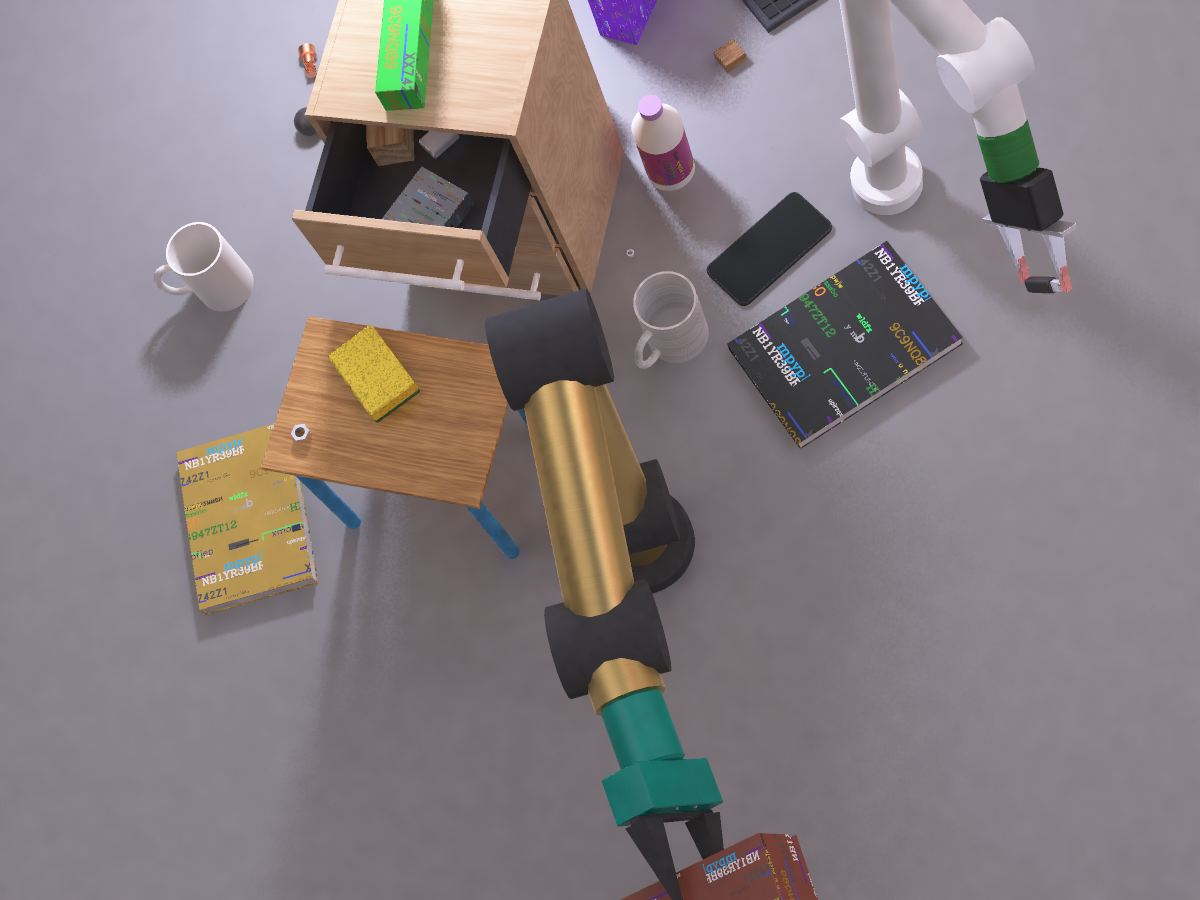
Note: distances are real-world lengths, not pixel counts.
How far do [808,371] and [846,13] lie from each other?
482mm

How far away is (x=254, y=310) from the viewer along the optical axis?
101.05 inches

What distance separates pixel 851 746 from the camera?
2204 millimetres

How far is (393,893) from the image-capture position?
225.0 centimetres

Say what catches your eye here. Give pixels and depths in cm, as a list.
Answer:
- book (243, 523): 243.1 cm
- plug (1042, 284): 208.6 cm

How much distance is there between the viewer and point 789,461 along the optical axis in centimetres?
234.1

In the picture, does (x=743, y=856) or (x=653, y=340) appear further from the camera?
(x=653, y=340)

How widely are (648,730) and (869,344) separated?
0.679 meters

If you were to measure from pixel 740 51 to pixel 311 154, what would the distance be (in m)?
0.613

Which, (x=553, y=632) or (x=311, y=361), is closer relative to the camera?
(x=553, y=632)

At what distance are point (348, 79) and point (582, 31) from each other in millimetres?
553

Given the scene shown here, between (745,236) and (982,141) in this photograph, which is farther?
(745,236)

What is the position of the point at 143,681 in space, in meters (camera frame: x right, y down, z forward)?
(-0.583, 0.296, 2.409)

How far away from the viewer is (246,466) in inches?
96.82

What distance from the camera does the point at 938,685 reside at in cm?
220.9

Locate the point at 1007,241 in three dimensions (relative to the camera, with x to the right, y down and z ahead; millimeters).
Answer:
(452, -231, 2091)

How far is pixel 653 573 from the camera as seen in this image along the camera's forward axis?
2.288m

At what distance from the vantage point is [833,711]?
7.292 ft
